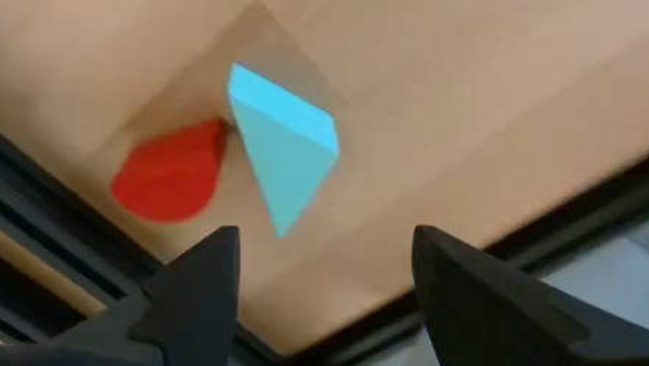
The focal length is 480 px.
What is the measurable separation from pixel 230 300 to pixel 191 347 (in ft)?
0.077

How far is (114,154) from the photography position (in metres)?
0.180

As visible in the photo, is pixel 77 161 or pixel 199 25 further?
pixel 77 161

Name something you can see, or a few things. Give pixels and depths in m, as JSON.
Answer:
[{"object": "pale teal triangular block", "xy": [282, 161], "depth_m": 0.160}]

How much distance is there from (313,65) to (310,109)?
16mm

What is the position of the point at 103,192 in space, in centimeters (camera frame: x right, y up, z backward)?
(-9.2, -0.4, -18.9)

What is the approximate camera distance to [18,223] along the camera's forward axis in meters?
0.173

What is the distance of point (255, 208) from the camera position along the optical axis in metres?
0.202

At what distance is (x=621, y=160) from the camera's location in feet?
0.676

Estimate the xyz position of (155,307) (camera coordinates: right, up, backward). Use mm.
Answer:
(-24, -17, -65)

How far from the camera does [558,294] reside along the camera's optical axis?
7.5 centimetres

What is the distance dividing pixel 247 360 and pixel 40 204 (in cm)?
11.9

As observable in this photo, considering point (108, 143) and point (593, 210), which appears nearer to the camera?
point (108, 143)

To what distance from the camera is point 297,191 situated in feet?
0.553

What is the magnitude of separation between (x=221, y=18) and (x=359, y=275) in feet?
0.437

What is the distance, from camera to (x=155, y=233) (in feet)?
0.667

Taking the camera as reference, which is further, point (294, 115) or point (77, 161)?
point (77, 161)

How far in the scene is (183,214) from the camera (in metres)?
0.175
